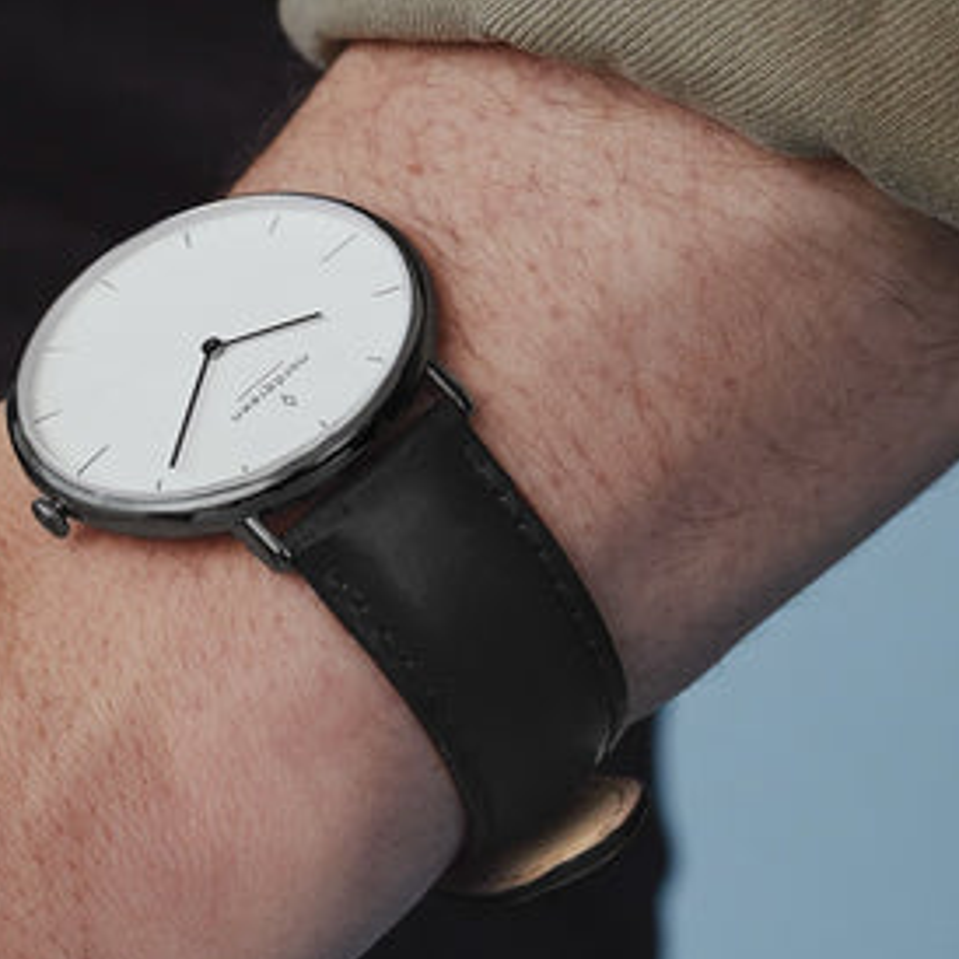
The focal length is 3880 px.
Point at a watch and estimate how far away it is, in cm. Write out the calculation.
Position in the image: (337, 495)
Edge pixels: (120, 250), (631, 824)
Apparent size = sqrt((631 - 120)^2 + (824 - 250)^2) = 769 px
Actual size: about 6.7 cm
Depth = focal length * actual size / apparent size = 3880 * 6.7 / 769 = 33.8 cm
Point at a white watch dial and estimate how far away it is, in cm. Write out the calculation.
Position in the image: (215, 355)
Edge pixels: (26, 449), (407, 260)
Apparent size = sqrt((407 - 26)^2 + (449 - 260)^2) = 425 px
Actual size: about 3.8 cm
Depth = focal length * actual size / apparent size = 3880 * 3.8 / 425 = 34.7 cm
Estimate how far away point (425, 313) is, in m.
0.34
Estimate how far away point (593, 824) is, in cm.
34.6
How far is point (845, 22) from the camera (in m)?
0.33
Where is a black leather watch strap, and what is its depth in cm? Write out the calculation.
Position in the image: (481, 645)
Edge pixels: (386, 442), (582, 869)
Apparent size = sqrt((582 - 386)^2 + (869 - 442)^2) = 470 px
Actual size: about 4.0 cm
Depth = focal length * actual size / apparent size = 3880 * 4.0 / 470 = 33.0 cm
